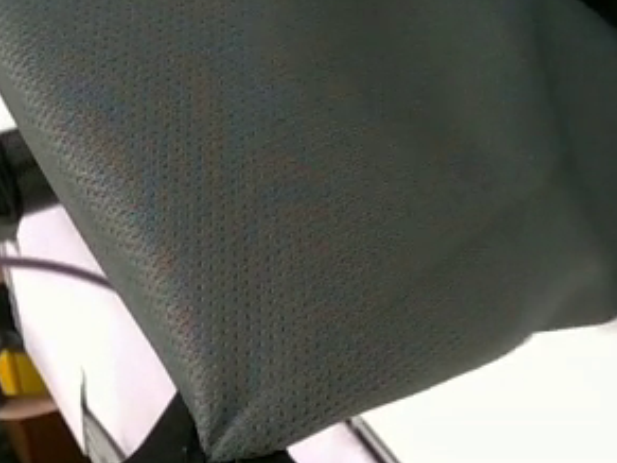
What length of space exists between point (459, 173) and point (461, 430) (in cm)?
21.2

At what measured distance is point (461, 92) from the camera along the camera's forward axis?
15.7cm

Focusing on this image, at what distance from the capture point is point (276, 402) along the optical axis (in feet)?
0.35

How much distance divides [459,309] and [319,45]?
5.1 centimetres

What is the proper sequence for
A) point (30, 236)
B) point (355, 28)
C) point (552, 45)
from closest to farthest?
point (355, 28) < point (552, 45) < point (30, 236)

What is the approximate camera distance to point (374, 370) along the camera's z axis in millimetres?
117

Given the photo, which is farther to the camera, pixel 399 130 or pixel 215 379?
pixel 399 130

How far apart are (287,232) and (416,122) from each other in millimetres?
38

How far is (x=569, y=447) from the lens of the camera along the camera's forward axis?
0.28 meters

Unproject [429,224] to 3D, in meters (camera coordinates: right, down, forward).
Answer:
(0.019, -0.001, 0.135)

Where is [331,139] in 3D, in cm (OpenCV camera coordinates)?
(0.4, -1.4, 13.5)

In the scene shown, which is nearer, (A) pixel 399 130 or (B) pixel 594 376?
(A) pixel 399 130

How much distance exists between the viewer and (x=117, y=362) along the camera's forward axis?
0.77 metres

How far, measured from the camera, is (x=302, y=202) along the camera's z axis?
0.411ft

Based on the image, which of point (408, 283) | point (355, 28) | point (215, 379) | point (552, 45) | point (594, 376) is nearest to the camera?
point (215, 379)

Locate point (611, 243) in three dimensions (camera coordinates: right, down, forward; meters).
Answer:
(0.060, 0.003, 0.168)

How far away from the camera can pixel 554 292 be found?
15.5cm

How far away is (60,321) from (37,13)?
84.5 cm

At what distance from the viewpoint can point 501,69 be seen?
16.7 centimetres

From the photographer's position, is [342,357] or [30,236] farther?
[30,236]

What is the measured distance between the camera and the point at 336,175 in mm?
131

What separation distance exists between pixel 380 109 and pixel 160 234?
48 mm

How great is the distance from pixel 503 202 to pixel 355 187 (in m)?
0.03
